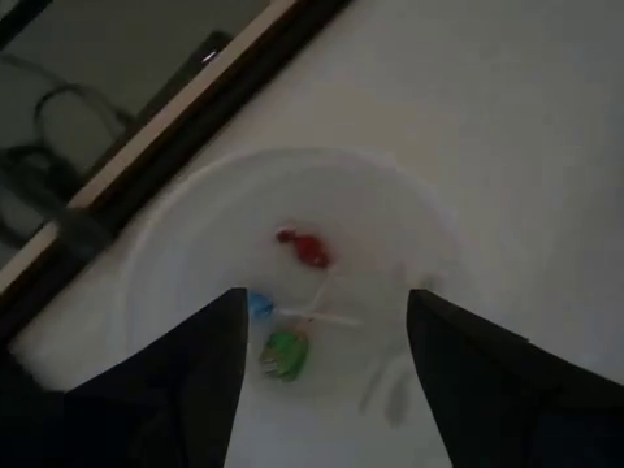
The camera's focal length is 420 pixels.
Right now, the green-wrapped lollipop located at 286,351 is 17.0 centimeters from the gripper tips.
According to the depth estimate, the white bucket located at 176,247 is 28.4 centimeters from the camera.
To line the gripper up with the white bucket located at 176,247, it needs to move 9.1 centimeters left.
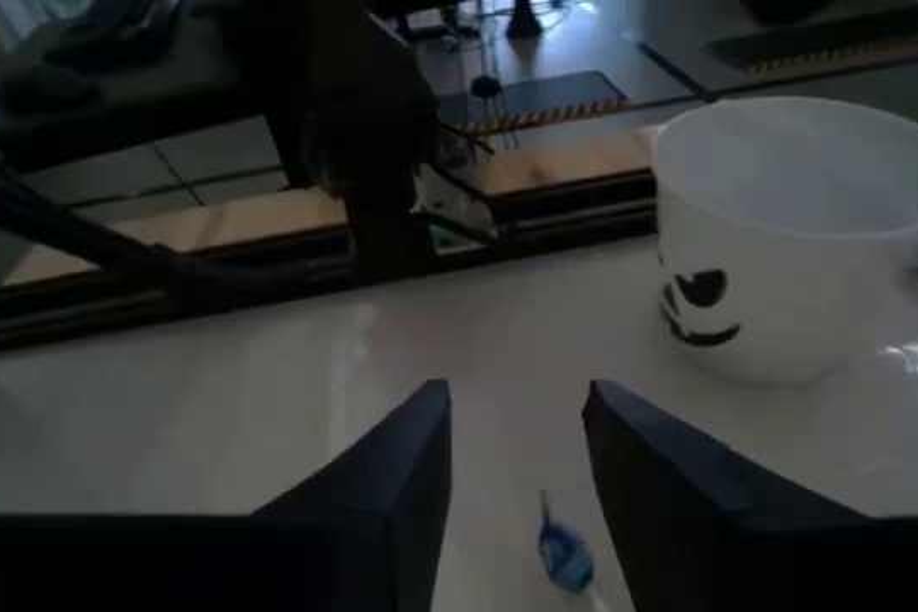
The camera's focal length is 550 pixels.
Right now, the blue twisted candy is 17.2 centimeters from the gripper tips.
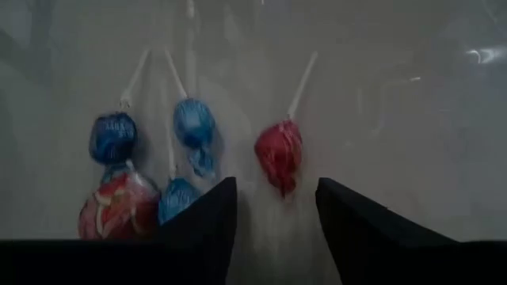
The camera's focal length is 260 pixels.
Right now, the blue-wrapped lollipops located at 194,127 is 4.6 centimeters from the gripper tips.
